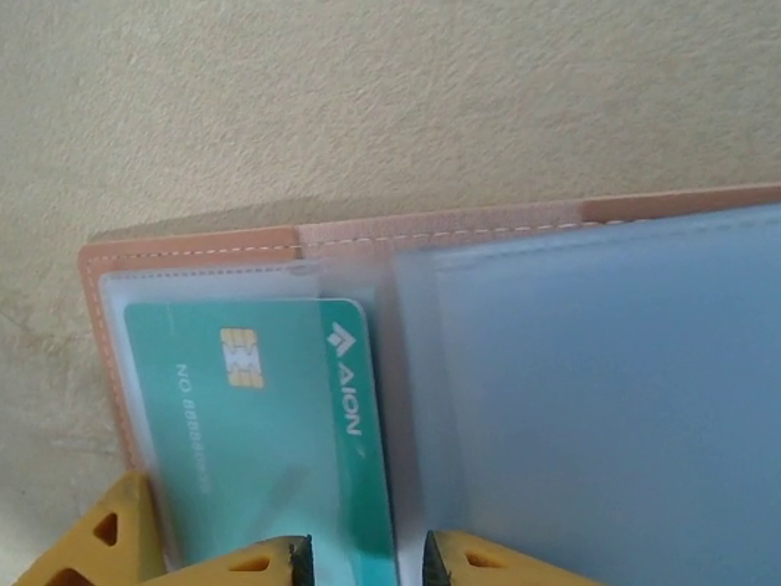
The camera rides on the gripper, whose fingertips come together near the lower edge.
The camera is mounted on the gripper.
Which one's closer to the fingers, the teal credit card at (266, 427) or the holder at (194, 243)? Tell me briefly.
Closer one's the teal credit card.
